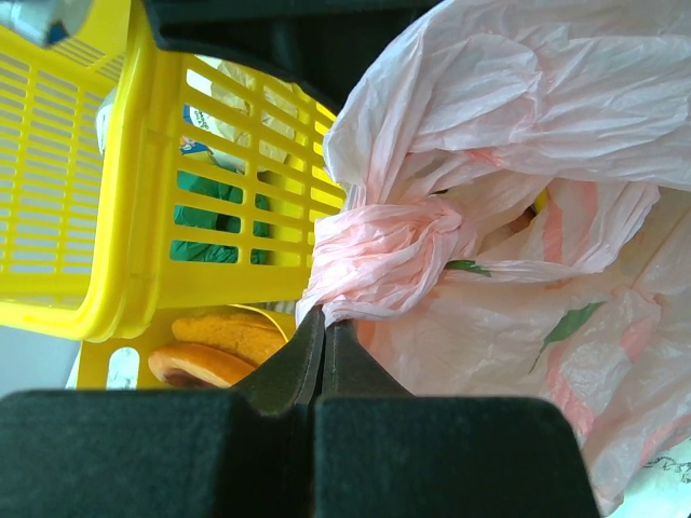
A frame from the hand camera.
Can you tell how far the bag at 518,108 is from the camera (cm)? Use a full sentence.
Along the camera's viewing axis, the bag at 518,108 is 14.1 cm out.

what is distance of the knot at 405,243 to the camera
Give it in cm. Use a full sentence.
The range from the camera to the knot at 405,243 is 14.2 cm.

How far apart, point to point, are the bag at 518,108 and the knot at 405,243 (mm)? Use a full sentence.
The estimated distance from the knot at 405,243 to the bag at 518,108 is 59 mm.

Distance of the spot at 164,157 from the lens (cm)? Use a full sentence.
From the viewpoint of this photo, the spot at 164,157 is 16.9 cm away.

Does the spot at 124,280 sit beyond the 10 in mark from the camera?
no

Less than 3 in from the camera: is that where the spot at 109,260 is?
no

